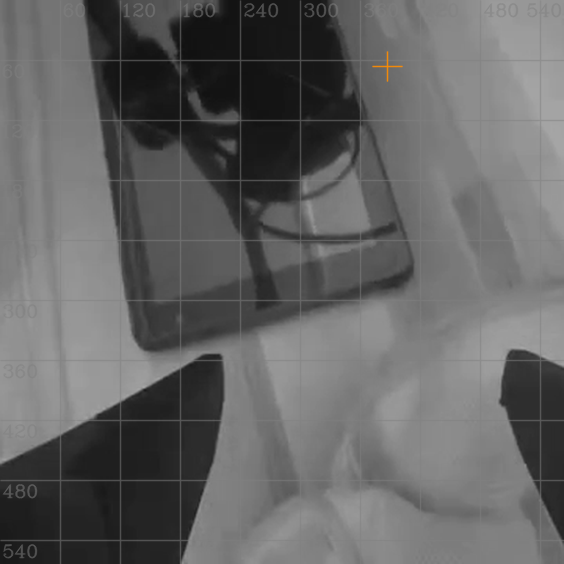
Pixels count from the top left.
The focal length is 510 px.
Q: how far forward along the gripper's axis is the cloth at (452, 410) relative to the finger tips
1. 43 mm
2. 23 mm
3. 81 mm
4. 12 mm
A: 4. 12 mm
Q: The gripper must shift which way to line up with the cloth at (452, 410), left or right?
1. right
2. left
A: 1. right
